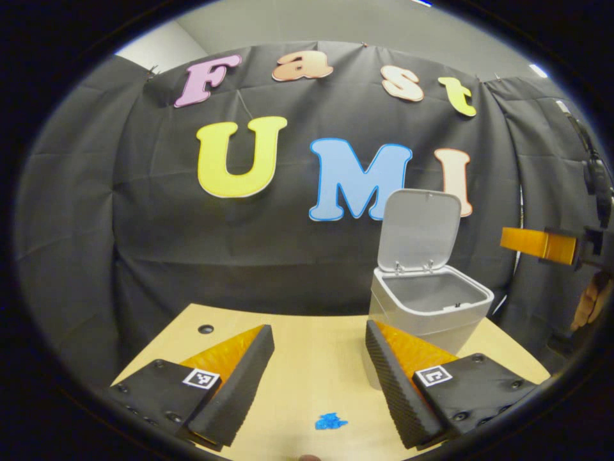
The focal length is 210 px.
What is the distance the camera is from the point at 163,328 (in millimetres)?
733

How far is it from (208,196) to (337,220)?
0.47m

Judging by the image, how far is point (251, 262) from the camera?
703 mm

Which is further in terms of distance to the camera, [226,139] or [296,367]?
[226,139]

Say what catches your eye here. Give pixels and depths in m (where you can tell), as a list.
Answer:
- small blue scrap [330, 421]
- bench [317, 346]: 0.505 m
- garbage bin [429, 307]: 0.419 m

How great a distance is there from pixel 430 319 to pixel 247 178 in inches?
26.44

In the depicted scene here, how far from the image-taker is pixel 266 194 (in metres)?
0.68

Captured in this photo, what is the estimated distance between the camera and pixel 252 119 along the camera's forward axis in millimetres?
640

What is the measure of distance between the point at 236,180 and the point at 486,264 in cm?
109.7

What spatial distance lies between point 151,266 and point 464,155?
1.44m

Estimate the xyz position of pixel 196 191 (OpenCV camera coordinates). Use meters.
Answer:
(-0.406, -0.164, 0.665)

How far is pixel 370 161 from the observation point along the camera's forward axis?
2.162 feet

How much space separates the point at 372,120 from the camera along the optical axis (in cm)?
62.8

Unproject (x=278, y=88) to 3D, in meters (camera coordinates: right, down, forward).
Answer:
(-0.119, -0.628, 0.614)

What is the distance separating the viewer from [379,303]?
0.36 metres

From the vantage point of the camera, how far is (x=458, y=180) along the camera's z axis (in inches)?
24.63

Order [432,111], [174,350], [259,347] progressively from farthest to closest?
[432,111], [174,350], [259,347]

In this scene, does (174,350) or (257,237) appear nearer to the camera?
(174,350)
